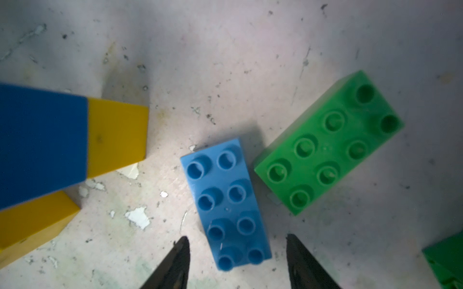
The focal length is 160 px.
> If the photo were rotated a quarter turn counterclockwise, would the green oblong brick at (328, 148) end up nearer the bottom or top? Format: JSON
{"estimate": "top"}
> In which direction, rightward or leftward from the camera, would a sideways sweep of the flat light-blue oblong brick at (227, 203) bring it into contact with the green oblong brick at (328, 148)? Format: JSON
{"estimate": "rightward"}
